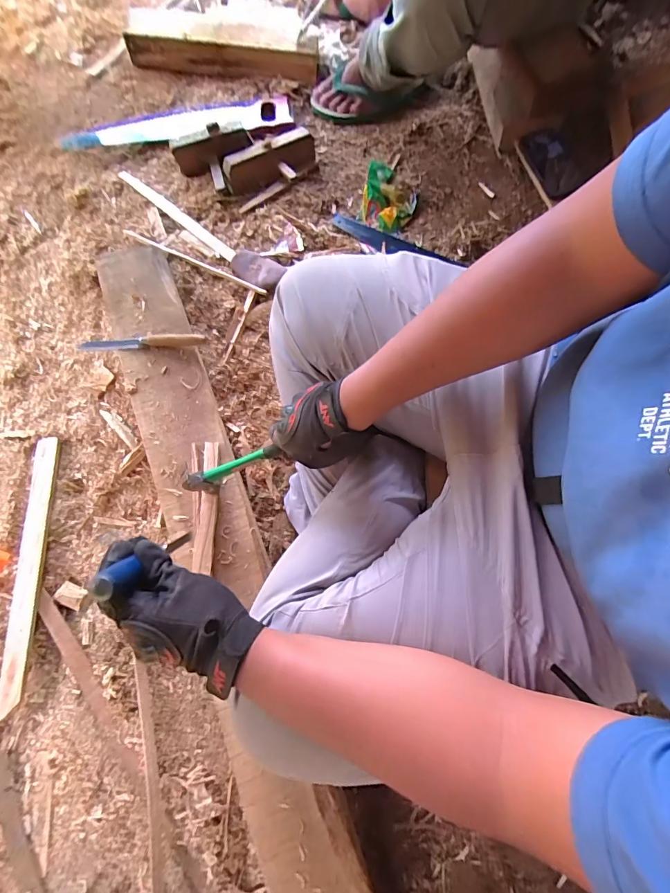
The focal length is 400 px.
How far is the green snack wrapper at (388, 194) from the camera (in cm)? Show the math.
Edge pixels: (390, 165), (375, 228)
Physical size ≈ 12.8 cm
Size in the image = √((390 - 375)² + (228 - 165)²) = 65 px
Distance from the camera = focal length · physical size / size in the image = 400 · 12.8 / 65 = 78.8 cm
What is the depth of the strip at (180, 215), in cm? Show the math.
Edge pixels: (120, 171), (232, 258)
Physical size ≈ 27.9 cm
Size in the image = √((232 - 120)² + (258 - 171)²) = 142 px
Distance from the camera = focal length · physical size / size in the image = 400 · 27.9 / 142 = 78.6 cm
